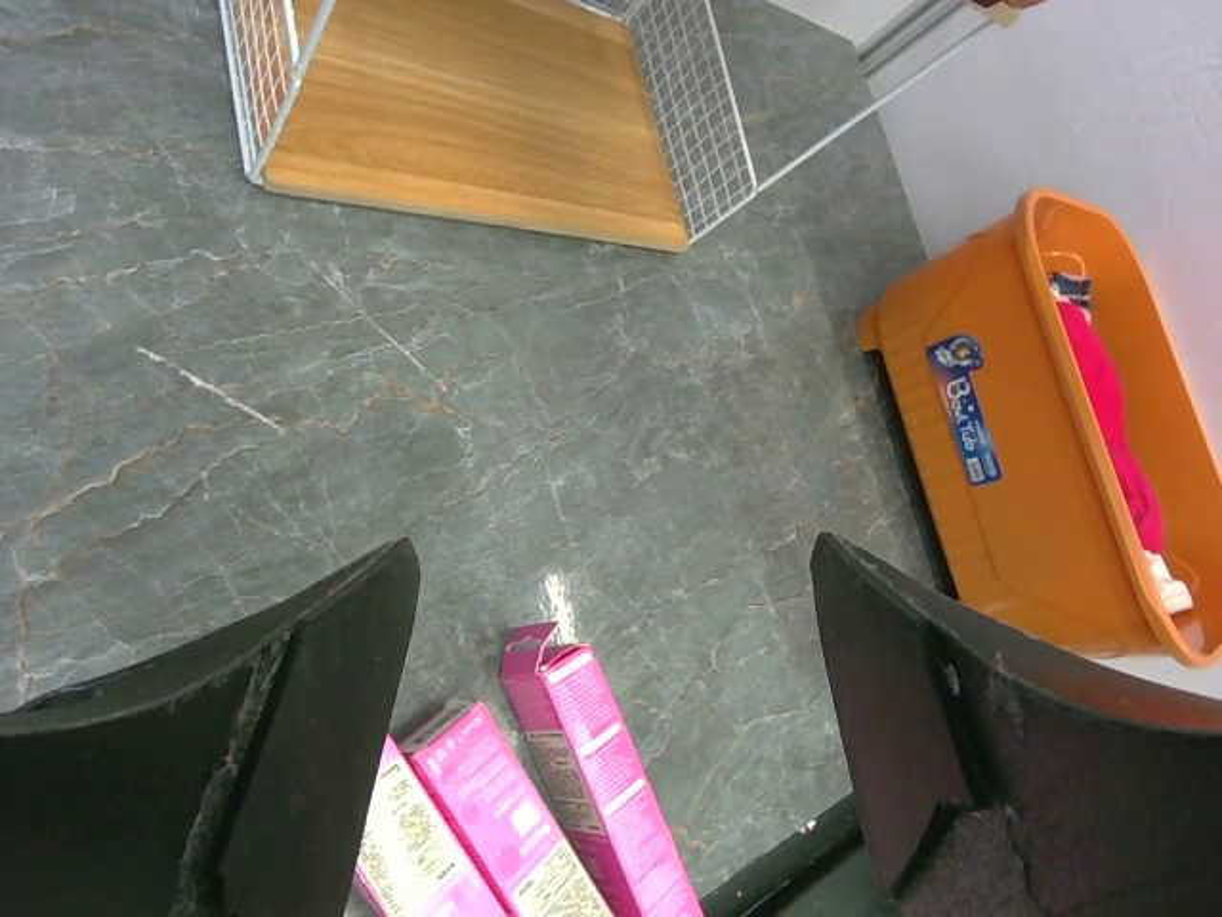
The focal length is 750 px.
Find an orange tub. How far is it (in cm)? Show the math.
Position in the image: (1041, 545)
Endpoints: (975, 237), (1137, 653)
Apparent size = √((1137 − 975)² + (653 − 237)²) = 446 px
Physical size ≈ 33.2 cm
Distance = focal length × physical size ÷ apparent size = 750 × 33.2 ÷ 446 = 55.8 cm
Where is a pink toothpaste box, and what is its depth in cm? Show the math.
Position in the image: (558, 688)
Endpoints: (553, 795), (639, 759)
Apparent size = √((639 − 553)² + (795 − 759)²) = 93 px
Physical size ≈ 4.6 cm
Distance = focal length × physical size ÷ apparent size = 750 × 4.6 ÷ 93 = 37.1 cm
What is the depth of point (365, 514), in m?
0.36
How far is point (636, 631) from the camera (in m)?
0.44
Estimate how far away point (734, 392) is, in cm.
54.9
